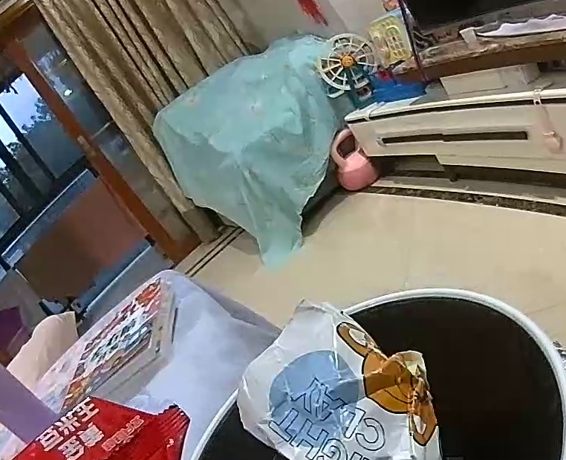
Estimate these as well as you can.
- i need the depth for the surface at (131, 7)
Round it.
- The depth is 241cm.
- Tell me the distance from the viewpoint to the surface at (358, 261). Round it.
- 146cm or so.
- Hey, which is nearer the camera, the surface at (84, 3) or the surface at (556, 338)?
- It's the surface at (556, 338).
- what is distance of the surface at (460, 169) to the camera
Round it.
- 147cm.
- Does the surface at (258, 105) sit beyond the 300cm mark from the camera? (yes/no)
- No.
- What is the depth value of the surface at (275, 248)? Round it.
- Somewhere near 189cm.
